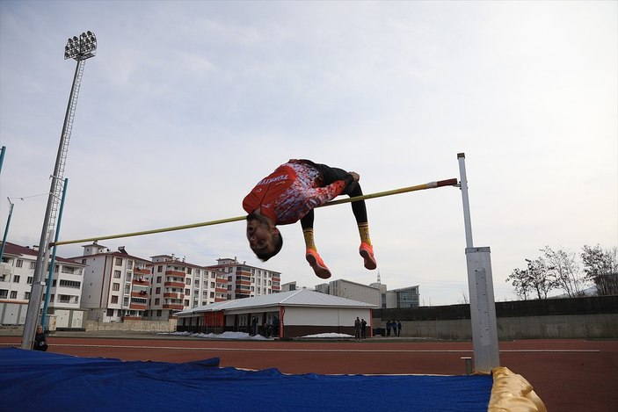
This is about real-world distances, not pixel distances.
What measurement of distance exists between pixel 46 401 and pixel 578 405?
467 cm

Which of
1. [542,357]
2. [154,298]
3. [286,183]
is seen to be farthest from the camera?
[154,298]

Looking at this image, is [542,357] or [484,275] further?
[542,357]

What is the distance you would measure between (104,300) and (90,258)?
498cm

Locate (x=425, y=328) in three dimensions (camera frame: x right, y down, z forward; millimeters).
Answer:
(6043, 6409, 21766)

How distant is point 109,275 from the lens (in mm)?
43000

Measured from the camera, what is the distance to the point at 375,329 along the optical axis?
78.2 feet

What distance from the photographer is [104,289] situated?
42594 mm

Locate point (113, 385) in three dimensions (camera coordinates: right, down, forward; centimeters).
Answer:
(-122, 112, 261)

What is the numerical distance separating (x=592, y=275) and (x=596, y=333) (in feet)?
34.4

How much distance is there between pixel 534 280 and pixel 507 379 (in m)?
28.5

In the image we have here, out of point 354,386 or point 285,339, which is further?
point 285,339

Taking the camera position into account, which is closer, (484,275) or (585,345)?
(484,275)

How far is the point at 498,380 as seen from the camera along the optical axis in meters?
2.55

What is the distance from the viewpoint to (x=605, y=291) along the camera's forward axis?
24062mm

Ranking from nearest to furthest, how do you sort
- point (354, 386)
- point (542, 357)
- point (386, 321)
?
point (354, 386)
point (542, 357)
point (386, 321)

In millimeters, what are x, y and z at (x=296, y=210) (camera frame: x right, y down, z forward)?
(-99, 35, 3361)

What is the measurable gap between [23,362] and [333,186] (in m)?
3.06

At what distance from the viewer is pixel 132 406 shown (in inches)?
81.4

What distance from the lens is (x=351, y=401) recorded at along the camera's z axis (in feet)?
7.04

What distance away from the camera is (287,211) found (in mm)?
3350

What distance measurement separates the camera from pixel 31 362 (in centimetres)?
363

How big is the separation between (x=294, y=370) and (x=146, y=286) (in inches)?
1732
